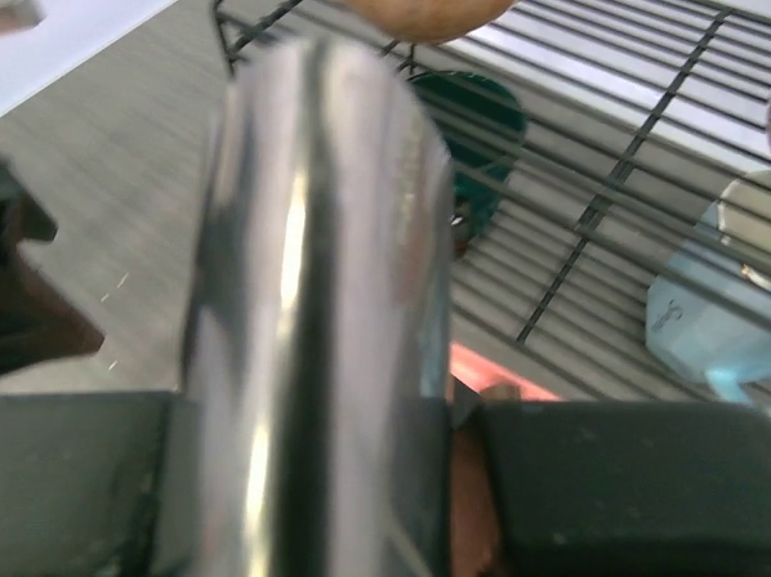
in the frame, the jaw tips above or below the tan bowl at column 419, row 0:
Below.
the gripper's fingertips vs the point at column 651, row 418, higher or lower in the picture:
Higher.
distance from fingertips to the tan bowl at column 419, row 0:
15.6 cm.
